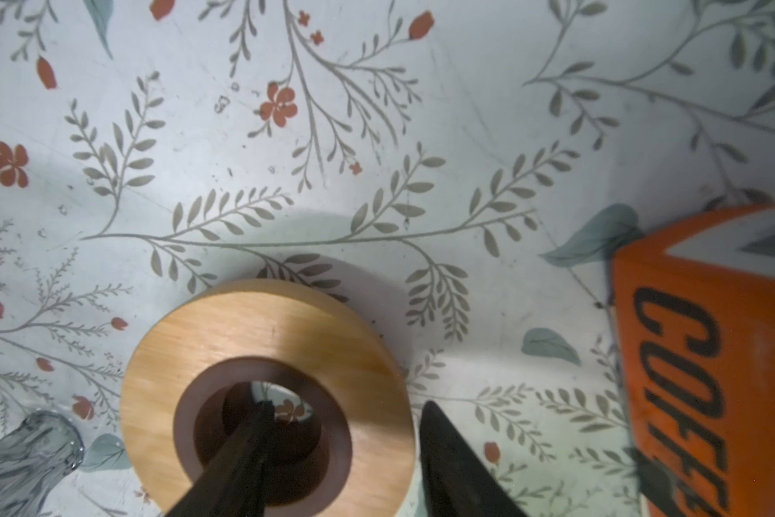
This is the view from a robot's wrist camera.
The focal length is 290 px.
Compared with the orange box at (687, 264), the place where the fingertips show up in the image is lower.
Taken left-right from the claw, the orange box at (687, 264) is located 9.1 centimeters to the right.
